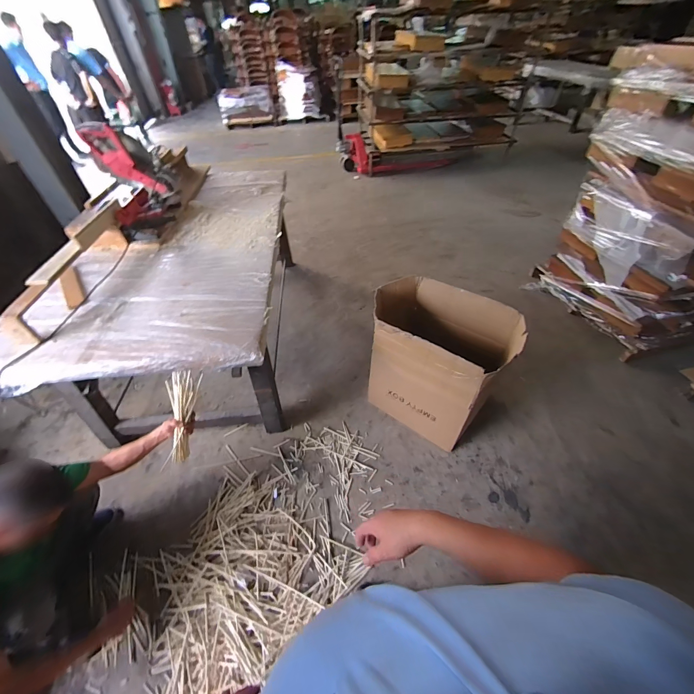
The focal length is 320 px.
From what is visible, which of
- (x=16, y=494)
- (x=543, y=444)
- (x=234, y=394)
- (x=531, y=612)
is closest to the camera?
(x=531, y=612)

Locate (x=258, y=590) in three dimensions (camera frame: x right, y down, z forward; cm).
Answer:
(-35.3, 97.7, 126.8)

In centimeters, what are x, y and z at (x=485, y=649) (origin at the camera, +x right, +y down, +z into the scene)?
(8.7, 19.1, 19.9)

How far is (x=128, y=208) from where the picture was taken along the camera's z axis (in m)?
1.649

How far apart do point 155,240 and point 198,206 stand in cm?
44.8

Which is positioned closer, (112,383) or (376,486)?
(376,486)

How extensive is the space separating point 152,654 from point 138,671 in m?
0.058

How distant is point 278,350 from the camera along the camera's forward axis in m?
2.001

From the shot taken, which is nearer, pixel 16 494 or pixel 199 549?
pixel 16 494

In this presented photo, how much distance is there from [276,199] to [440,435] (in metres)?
1.708

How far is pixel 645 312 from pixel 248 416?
2369 millimetres

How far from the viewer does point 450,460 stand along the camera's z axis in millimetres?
1598

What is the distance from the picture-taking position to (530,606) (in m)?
0.217

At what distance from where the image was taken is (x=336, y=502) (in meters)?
1.500

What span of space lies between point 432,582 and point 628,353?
179.1 centimetres

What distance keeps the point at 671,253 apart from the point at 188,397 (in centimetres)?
250.9

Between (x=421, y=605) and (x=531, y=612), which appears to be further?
(x=421, y=605)

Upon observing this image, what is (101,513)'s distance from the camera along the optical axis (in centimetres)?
143.5

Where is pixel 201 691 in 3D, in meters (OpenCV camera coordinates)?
(-0.511, 1.205, 1.106)

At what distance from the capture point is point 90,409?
1494 mm

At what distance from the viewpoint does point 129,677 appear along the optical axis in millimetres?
1155

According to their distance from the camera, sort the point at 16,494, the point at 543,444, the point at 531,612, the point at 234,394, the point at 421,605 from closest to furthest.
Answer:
the point at 531,612 < the point at 421,605 < the point at 16,494 < the point at 543,444 < the point at 234,394

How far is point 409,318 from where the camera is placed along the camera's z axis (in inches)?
72.82
